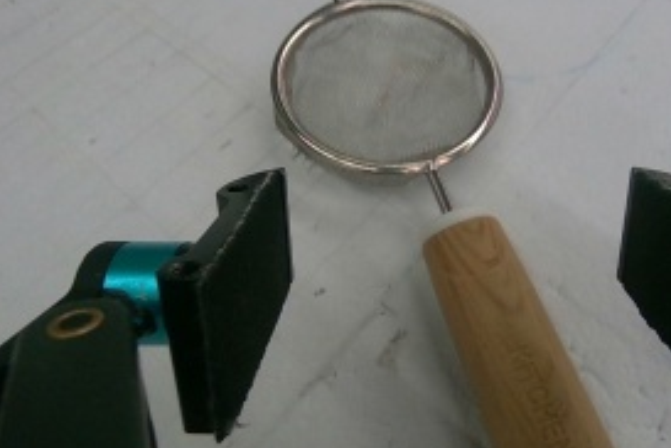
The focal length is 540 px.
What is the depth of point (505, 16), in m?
0.194
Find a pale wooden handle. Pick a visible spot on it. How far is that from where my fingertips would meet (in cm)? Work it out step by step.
Where the fingertips would meet: at (442, 215), depth ≈ 11.2 cm
Pale wooden handle: at (514, 338), depth ≈ 11.5 cm
Forward = object depth - fingertip depth = 11.5 - 11.2 = 0.3 cm
Right of the fingertips ≈ 1.6 cm
Down from the fingertips ≈ 2.7 cm
Total distance = sqrt(forward^2 + right^2 + down^2) = sqrt(0.3^2 + 1.6^2 + 2.7^2) = 3.2 cm
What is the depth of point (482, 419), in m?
0.116
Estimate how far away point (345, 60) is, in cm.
18.5
